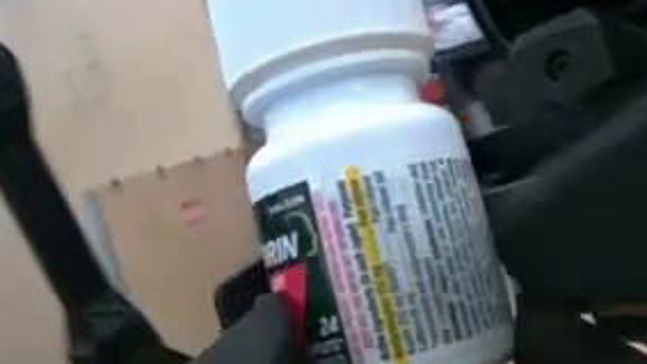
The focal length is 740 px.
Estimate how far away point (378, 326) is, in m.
0.101
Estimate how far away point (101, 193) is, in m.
2.190
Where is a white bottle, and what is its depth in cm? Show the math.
Position in the image: (382, 264)
Edges: (253, 196), (461, 135)
Span in the image = sqrt((461 - 253)^2 + (196 - 135)^2) = 217 px
True span: about 3.2 cm
Distance = focal length * true span / span in the image = 740 * 3.2 / 217 = 10.9 cm
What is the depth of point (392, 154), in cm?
10.4
